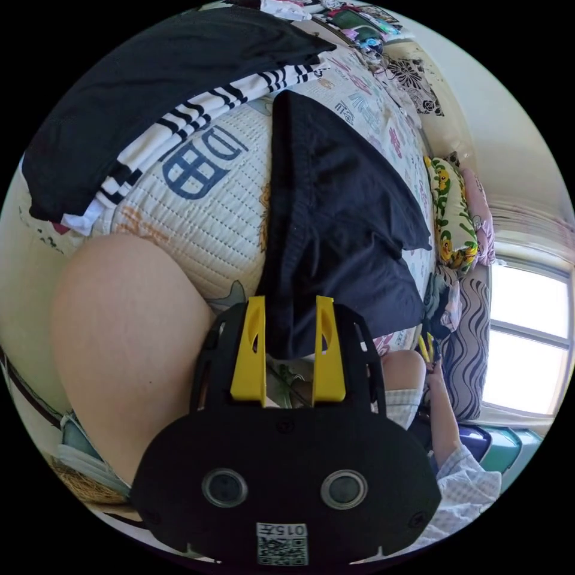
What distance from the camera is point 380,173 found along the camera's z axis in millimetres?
276

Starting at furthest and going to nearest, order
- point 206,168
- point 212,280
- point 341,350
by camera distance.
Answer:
point 212,280 → point 206,168 → point 341,350

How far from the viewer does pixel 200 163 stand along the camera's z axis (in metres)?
0.104

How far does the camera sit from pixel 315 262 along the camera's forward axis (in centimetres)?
21.1

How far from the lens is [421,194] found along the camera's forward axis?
0.571 metres

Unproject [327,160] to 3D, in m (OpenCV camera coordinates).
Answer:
(0.054, -0.195, 0.198)

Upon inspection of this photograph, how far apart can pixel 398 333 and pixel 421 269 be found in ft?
1.101

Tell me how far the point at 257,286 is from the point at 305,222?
90 mm

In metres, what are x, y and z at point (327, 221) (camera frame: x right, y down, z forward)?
(0.051, -0.098, 0.217)

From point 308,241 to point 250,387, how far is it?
0.174m

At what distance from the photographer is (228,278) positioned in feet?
0.511

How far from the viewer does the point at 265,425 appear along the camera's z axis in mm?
45

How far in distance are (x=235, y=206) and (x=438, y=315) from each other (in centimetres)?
107.4

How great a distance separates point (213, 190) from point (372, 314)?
33.3 cm

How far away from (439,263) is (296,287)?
143.5cm

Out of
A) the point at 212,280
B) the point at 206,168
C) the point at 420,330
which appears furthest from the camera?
the point at 420,330

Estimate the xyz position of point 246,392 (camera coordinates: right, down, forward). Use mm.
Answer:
(-18, 41, 61)

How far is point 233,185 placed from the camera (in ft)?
0.419

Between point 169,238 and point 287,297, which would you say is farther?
point 287,297

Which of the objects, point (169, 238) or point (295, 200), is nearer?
point (169, 238)

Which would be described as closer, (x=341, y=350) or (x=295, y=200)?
(x=341, y=350)

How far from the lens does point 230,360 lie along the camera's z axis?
0.073m

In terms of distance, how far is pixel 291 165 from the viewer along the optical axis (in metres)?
0.158
